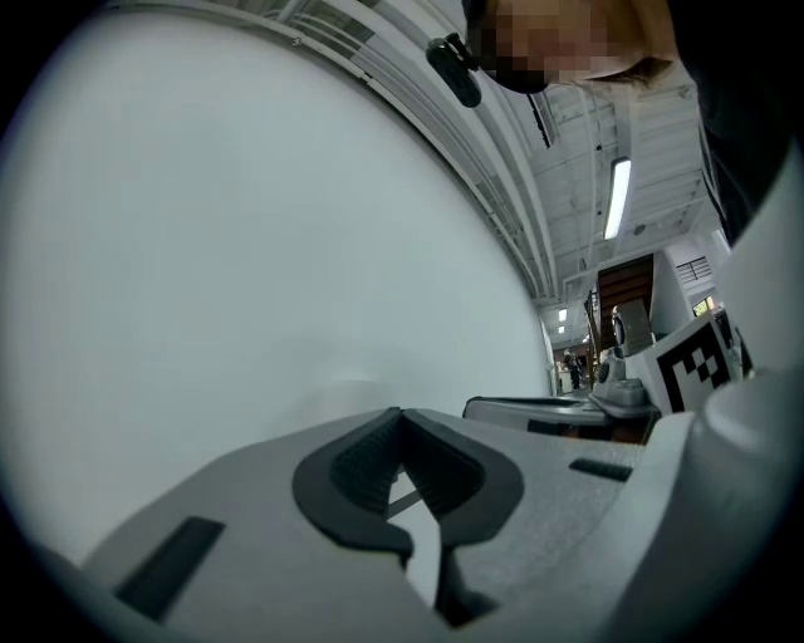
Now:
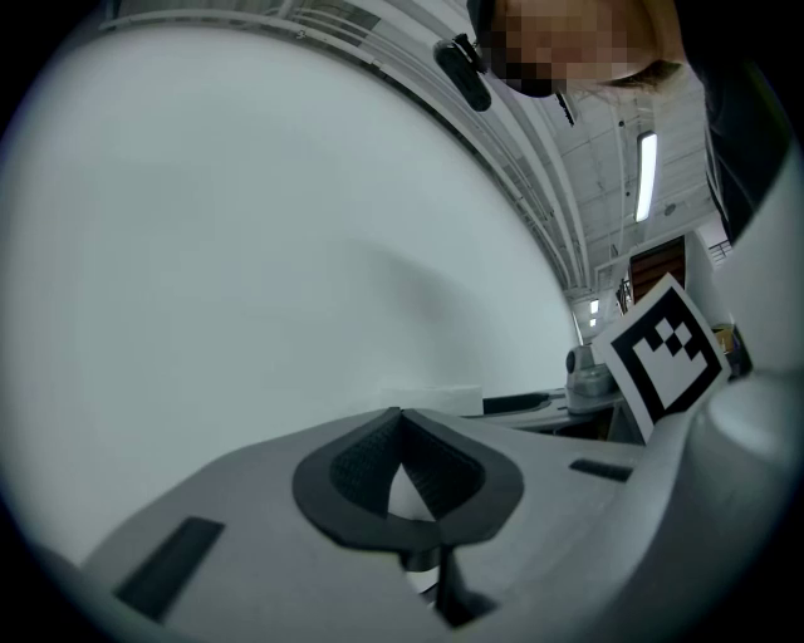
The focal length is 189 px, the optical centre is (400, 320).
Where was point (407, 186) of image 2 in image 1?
[375, 212]
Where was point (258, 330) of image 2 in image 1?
[252, 337]
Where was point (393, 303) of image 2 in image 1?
[353, 316]
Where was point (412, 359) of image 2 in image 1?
[366, 360]
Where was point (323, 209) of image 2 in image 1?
[300, 240]
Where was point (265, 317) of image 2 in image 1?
[257, 327]
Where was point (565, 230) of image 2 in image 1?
[534, 244]
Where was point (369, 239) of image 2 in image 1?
[336, 265]
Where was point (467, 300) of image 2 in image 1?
[420, 313]
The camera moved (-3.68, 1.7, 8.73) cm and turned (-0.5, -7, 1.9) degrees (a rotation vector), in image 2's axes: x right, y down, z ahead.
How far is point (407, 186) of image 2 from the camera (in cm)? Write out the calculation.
Same point in image 1: (375, 212)
Lens distortion: too large to triangulate
Depth by eye ≈ 38.6 cm
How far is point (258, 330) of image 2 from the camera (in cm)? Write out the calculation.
Same point in image 1: (252, 337)
Lens distortion: too large to triangulate
Depth by eye ≈ 15.9 cm
